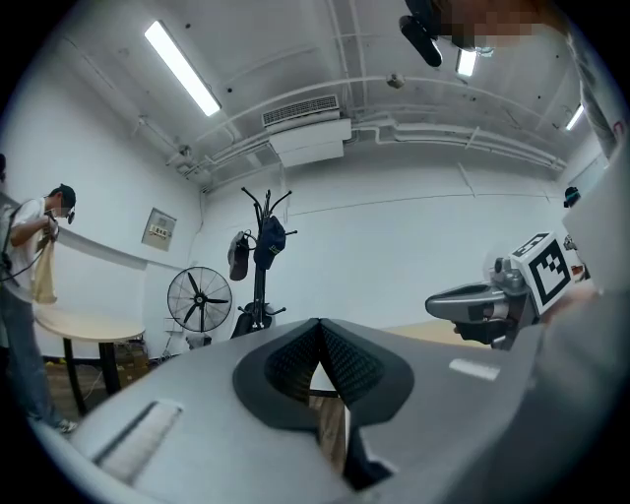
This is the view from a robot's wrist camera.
From the viewpoint of this photo, the coat rack at <259, 286> is 0.67 m away.
From the viewpoint of this photo, the surface at <225, 175> is 2.22 m away.
From the viewpoint of this photo, the surface at <405, 312> is 1.23 m away.
From the viewpoint of this photo, the surface at <211, 318> is 1.44 m away.
From the viewpoint of this photo, the surface at <351, 218> is 1.64 m away.
From the viewpoint of this photo, the surface at <279, 293> is 1.59 m away.
Between the surface at <384, 311> and the surface at <370, 160>, the one closer to the camera is the surface at <384, 311>.
